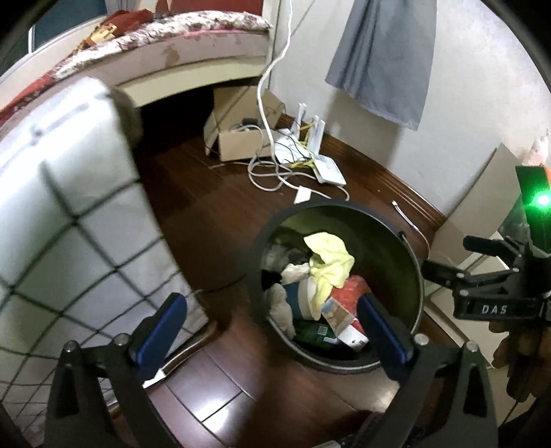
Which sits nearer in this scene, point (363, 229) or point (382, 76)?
point (363, 229)

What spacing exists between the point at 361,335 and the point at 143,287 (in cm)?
26.8

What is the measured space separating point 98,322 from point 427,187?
2.857 feet

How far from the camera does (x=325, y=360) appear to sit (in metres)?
0.176

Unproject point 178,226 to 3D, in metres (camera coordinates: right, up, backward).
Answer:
(-0.250, 0.024, -0.543)

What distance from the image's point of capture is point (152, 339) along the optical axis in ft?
0.238

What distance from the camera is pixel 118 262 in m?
0.085

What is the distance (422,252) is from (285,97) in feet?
2.748

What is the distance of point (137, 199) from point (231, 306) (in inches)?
15.81

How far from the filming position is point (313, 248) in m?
0.336

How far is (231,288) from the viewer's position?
46.1cm

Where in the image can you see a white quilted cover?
[69, 206]

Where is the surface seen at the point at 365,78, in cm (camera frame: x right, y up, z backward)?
(25.7, 41.7, -40.4)

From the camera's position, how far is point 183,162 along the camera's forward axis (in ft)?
2.324

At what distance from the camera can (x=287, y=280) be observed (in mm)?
391

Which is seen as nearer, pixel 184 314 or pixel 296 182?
pixel 184 314

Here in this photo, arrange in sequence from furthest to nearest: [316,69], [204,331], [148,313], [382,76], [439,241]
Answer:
[316,69] > [439,241] > [382,76] > [204,331] > [148,313]

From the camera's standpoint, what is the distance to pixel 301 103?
2.518 ft
